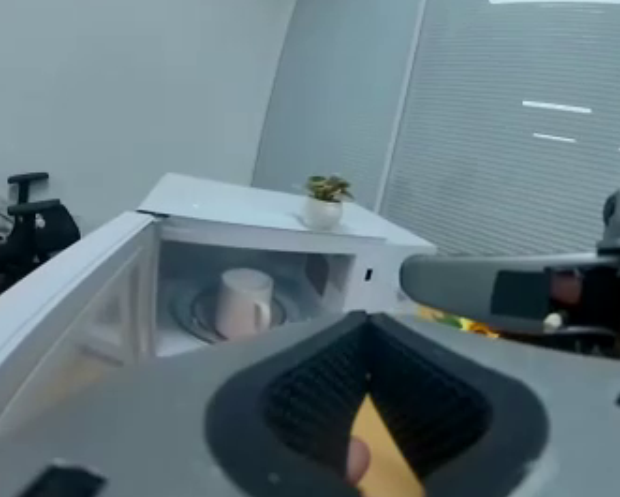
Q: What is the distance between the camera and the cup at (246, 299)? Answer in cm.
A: About 43.3 centimetres.
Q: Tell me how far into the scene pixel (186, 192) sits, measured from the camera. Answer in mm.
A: About 452 millimetres.
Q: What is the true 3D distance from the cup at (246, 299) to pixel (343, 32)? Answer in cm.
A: About 159.6 centimetres.
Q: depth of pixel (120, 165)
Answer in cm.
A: About 158.1 centimetres.
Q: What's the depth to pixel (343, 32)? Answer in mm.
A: About 1317 millimetres.
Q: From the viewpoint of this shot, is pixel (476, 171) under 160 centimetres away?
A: Yep.
